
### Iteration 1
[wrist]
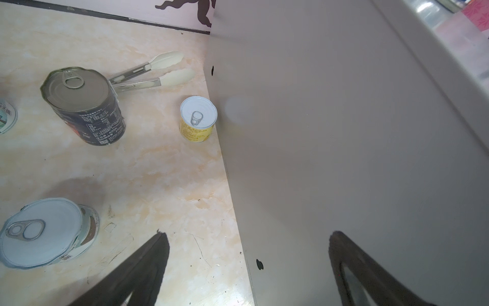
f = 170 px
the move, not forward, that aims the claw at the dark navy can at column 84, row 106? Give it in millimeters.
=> 225 millimeters left and 26 millimeters up, then it's aligned.
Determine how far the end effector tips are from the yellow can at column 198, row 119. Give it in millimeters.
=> Estimated at 289 millimeters.

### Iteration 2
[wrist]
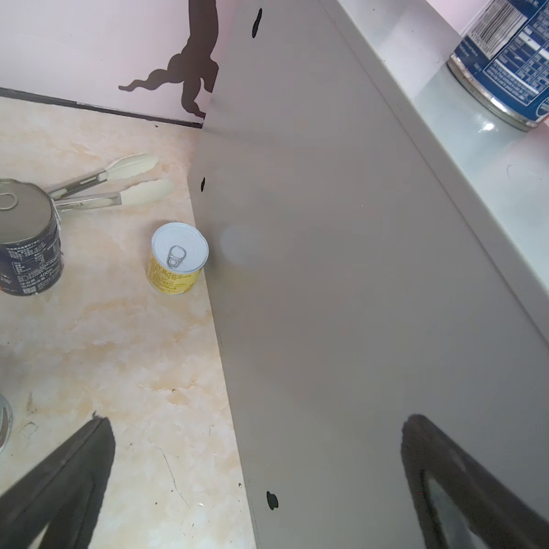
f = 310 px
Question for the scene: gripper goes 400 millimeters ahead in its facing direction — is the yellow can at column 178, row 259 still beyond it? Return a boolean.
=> False

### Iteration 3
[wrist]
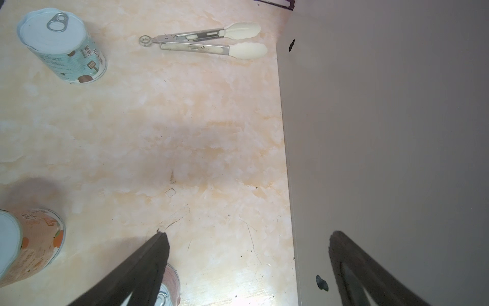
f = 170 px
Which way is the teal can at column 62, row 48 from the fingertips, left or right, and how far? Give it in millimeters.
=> Best guess: 250 millimeters left.
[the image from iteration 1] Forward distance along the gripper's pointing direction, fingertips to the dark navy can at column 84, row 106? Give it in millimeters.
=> Around 178 millimeters forward.

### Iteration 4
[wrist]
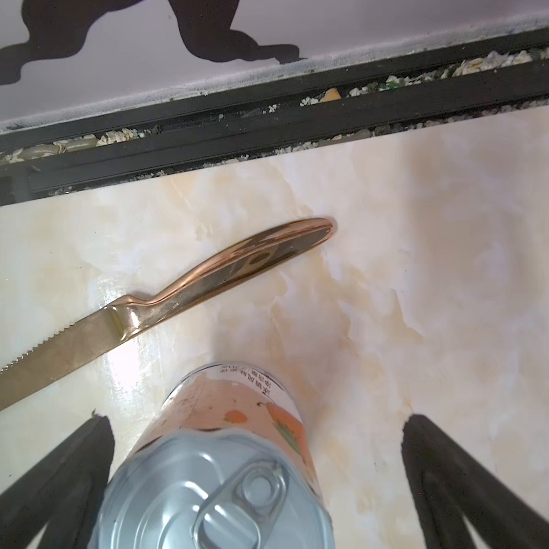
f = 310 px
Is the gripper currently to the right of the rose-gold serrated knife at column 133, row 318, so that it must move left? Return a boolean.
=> True
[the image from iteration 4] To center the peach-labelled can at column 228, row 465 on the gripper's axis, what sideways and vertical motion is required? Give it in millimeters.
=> Shift it 7 millimeters left and 5 millimeters down.
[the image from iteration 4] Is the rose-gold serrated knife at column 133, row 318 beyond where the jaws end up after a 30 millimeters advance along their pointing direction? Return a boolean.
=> True
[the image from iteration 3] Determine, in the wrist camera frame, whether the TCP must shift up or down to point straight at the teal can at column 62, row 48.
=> Go up to aim at the teal can at column 62, row 48.
